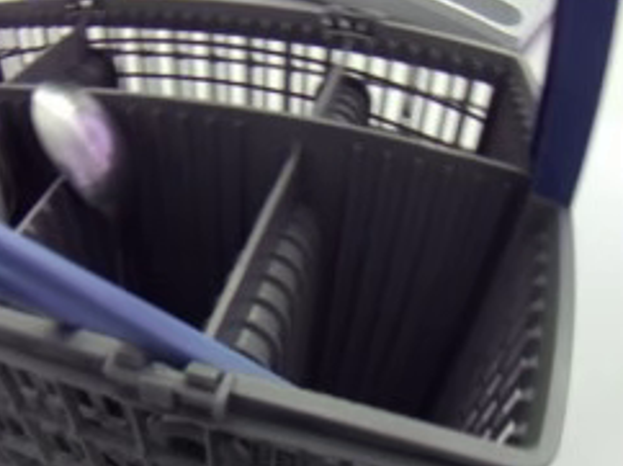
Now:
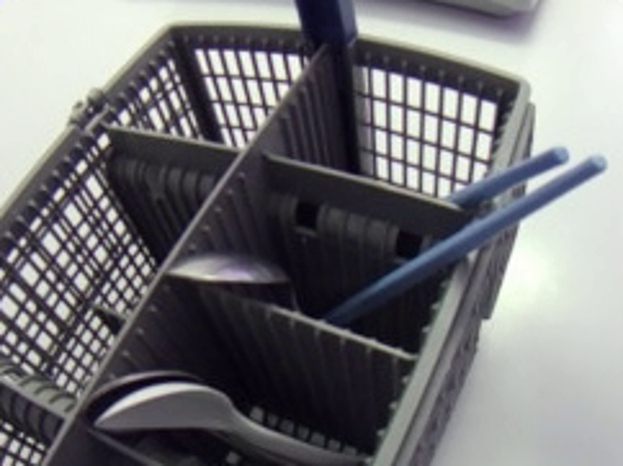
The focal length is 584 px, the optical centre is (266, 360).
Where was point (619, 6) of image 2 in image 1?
hidden
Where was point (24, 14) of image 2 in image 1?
out of view
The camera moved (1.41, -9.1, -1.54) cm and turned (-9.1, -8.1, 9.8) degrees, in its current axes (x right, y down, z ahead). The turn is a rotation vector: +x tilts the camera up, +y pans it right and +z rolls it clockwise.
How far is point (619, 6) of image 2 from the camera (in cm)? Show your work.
Match in image 1: hidden, so can't triangulate
Estimated depth ≈ 35.1 cm
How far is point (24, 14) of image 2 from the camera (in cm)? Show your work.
Match in image 1: out of view, so can't triangulate
Estimated depth ≈ 50.5 cm
